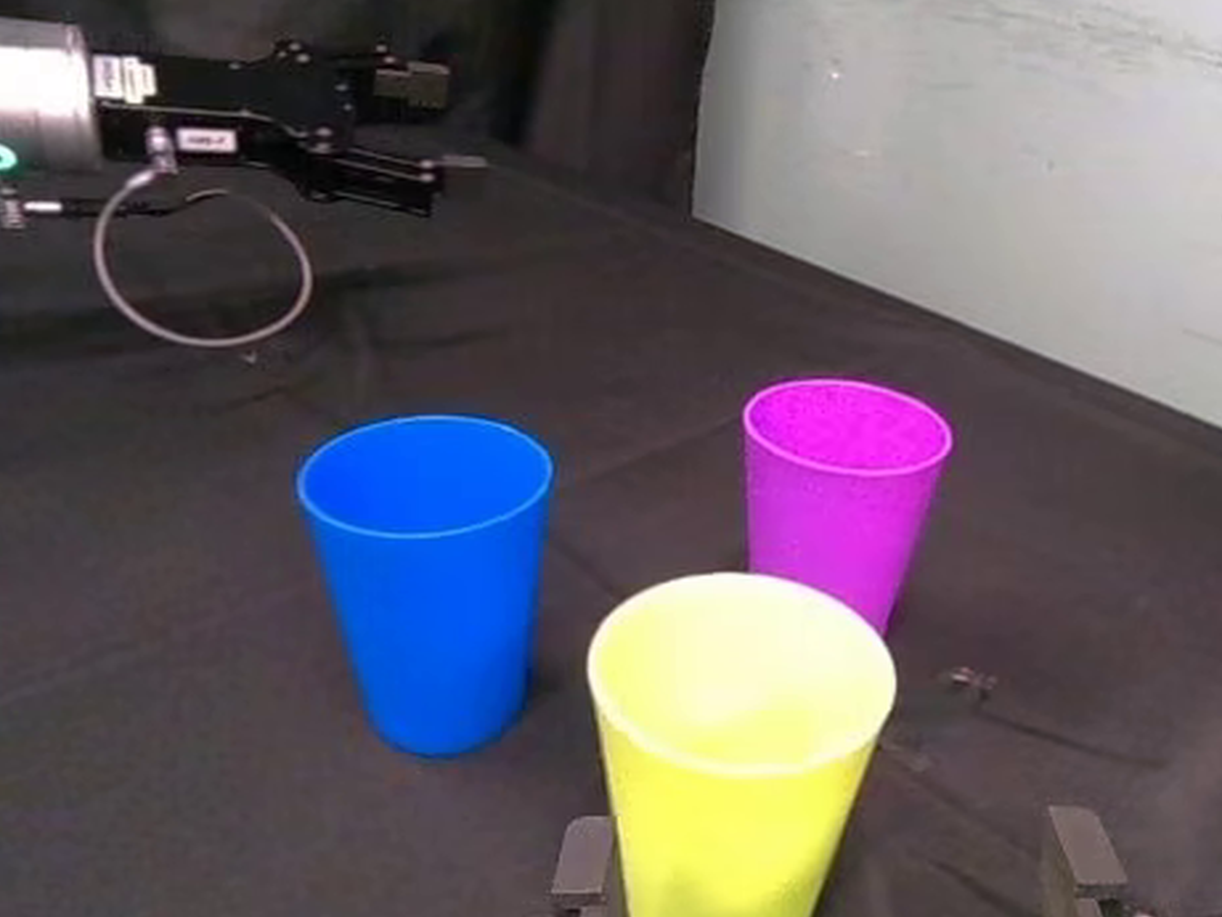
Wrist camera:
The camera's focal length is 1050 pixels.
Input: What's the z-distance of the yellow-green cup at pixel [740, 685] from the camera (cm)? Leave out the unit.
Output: 25.0
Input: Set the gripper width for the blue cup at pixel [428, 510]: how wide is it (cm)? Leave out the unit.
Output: 5.4
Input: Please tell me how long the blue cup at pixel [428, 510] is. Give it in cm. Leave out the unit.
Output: 9.2
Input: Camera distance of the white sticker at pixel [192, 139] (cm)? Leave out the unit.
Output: 42.0
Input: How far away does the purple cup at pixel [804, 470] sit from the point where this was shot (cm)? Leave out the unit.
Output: 29.5
